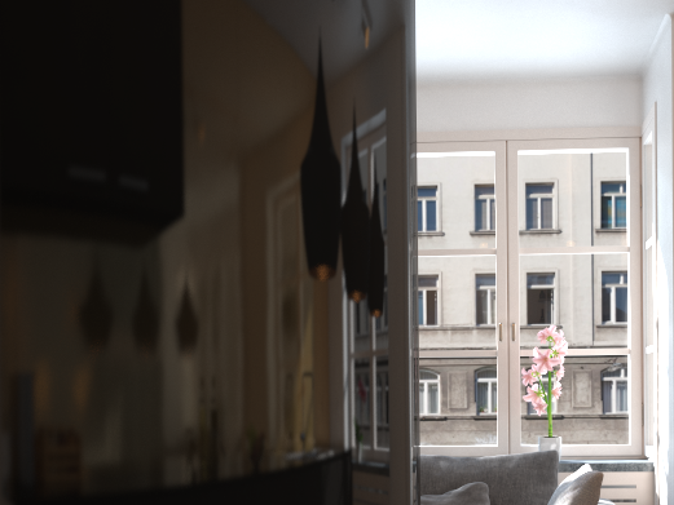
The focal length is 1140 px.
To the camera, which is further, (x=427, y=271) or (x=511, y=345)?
(x=427, y=271)

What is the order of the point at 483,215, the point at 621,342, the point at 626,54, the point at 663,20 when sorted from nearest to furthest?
1. the point at 663,20
2. the point at 626,54
3. the point at 621,342
4. the point at 483,215

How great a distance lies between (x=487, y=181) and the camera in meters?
61.0

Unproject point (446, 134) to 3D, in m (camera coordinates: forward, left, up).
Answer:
(6.08, -0.58, 0.61)

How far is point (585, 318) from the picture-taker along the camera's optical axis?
58.0m

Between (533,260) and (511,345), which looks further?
(533,260)

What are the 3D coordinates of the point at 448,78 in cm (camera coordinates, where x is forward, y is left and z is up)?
(606, -58, 89)

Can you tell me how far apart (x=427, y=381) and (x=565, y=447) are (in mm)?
55024

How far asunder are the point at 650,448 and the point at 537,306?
54297 millimetres

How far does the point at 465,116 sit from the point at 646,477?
6.84 feet

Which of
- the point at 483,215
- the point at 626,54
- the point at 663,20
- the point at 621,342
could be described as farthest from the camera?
the point at 483,215

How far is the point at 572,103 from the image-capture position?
6025 millimetres

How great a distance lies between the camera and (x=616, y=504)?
5.42 metres

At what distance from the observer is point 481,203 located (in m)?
60.9

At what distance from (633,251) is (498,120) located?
3.20 ft

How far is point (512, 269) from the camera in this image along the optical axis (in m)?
5.95

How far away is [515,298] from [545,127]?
904 millimetres

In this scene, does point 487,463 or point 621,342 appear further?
point 621,342

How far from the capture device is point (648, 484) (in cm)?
542

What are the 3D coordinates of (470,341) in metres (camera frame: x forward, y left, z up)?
(60.00, -7.04, -4.67)

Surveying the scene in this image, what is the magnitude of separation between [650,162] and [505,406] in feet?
32.2

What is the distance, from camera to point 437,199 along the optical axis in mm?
61794

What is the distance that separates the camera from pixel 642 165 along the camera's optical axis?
19.4ft
